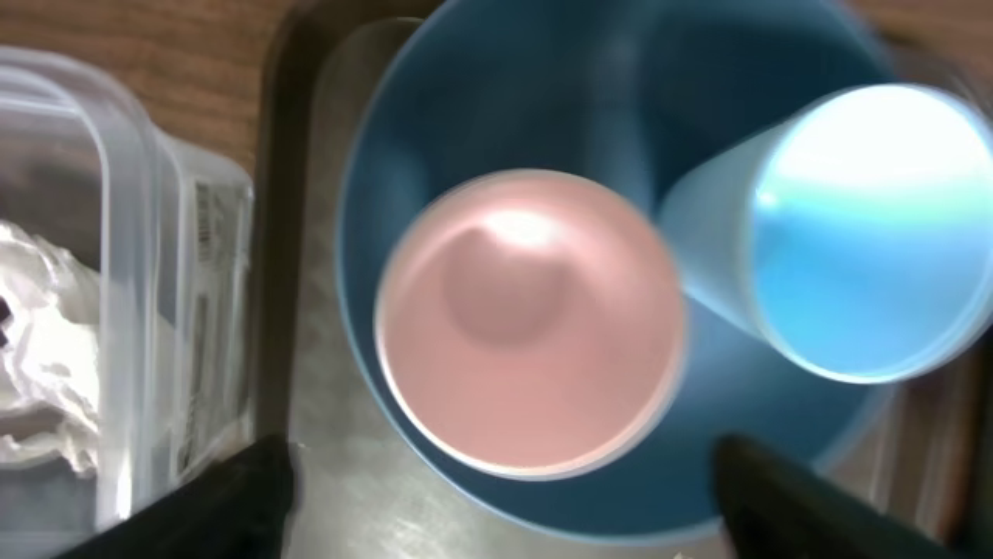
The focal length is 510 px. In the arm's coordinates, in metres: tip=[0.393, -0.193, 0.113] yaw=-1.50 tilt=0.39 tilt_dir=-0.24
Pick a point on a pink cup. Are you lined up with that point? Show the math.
Pink cup: pixel (494, 356)
Going straight down, the gripper lands at: (480, 400)
Offset right in the picture ≈ 0.004 m
Offset up in the picture ≈ 0.010 m
Picture right, in the arm's axes = (cos(yaw), sin(yaw)) = (cos(-1.50), sin(-1.50)) = (0.071, -0.997)
Picture up, in the arm's axes = (-sin(yaw), cos(yaw)) = (0.997, 0.071)
Move = offset right · picture right + offset up · picture up = 0.004 · (0.071, -0.997) + 0.010 · (0.997, 0.071) = (0.010, -0.003) m
Goal = tip + move = (0.393, -0.193) + (0.010, -0.003) = (0.403, -0.196) m
Distance to move = √(0.010² + (-0.003)²) = 0.010 m
Lined up (within 0.02 m)? 0.010 < 0.02, so yes
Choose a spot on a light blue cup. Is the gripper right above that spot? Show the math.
Light blue cup: pixel (829, 222)
Going straight down, the gripper lands at: (480, 400)
Offset right in the picture ≈ 0.122 m
Offset up in the picture ≈ 0.048 m
Picture right, in the arm's axes = (cos(yaw), sin(yaw)) = (cos(-1.50), sin(-1.50)) = (0.071, -0.997)
Picture up, in the arm's axes = (-sin(yaw), cos(yaw)) = (0.997, 0.071)
Move = offset right · picture right + offset up · picture up = 0.122 · (0.071, -0.997) + 0.048 · (0.997, 0.071) = (0.057, -0.118) m
Goal = tip + move = (0.393, -0.193) + (0.057, -0.118) = (0.450, -0.311) m
Distance to move = √(0.057² + (-0.118)²) = 0.131 m
Lined up (within 0.02 m)? 0.131 ≥ 0.02, so no
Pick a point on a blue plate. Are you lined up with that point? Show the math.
Blue plate: pixel (601, 90)
Going straight down, the gripper lands at: (480, 400)
Offset right in the picture ≈ 0.054 m
Offset up in the picture ≈ 0.100 m
Picture right, in the arm's axes = (cos(yaw), sin(yaw)) = (cos(-1.50), sin(-1.50)) = (0.071, -0.997)
Picture up, in the arm's axes = (-sin(yaw), cos(yaw)) = (0.997, 0.071)
Move = offset right · picture right + offset up · picture up = 0.054 · (0.071, -0.997) + 0.100 · (0.997, 0.071) = (0.104, -0.047) m
Goal = tip + move = (0.393, -0.193) + (0.104, -0.047) = (0.497, -0.240) m
Distance to move = √(0.104² + (-0.047)²) = 0.114 m
Lined up (within 0.02 m)? 0.114 ≥ 0.02, so no
